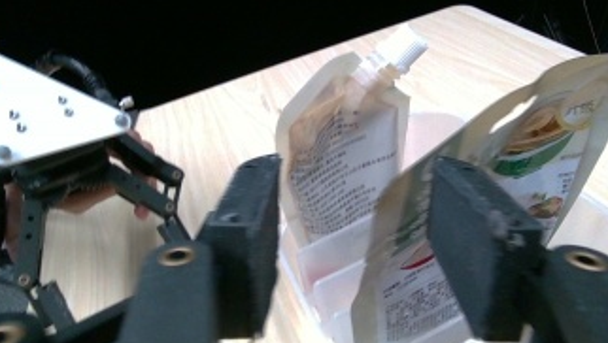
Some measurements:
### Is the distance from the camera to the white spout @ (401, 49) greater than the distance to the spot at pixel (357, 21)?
No.

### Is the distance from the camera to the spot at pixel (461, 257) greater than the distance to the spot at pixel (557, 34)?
No.

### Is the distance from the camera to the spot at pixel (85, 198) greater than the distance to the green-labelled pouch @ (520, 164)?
Yes.

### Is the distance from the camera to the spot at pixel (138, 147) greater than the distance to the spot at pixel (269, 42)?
No.

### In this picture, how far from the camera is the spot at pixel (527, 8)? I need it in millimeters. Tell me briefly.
The spot at pixel (527, 8) is at a depth of 1265 mm.

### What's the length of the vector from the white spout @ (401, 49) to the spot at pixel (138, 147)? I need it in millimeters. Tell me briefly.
distance from the white spout @ (401, 49) to the spot at pixel (138, 147) is roughly 182 mm

